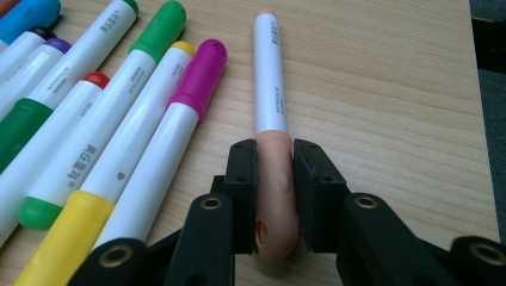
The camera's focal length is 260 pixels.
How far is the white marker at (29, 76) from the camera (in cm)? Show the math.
Physical span ≈ 1.0 cm
Edges: (21, 68), (36, 83)
Apparent span = √((36 − 21)² + (83 − 68)²) = 21 px
Distance = focal length × physical span ÷ apparent span = 260 × 1.0 ÷ 21 = 12.4 cm
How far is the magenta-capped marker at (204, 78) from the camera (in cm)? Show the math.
Physical span ≈ 1.6 cm
Edges: (186, 68), (216, 84)
Apparent span = √((216 − 186)² + (84 − 68)²) = 34 px
Distance = focal length × physical span ÷ apparent span = 260 × 1.6 ÷ 34 = 12.2 cm
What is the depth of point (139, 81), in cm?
12.7
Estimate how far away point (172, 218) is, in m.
0.105
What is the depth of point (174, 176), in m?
0.114
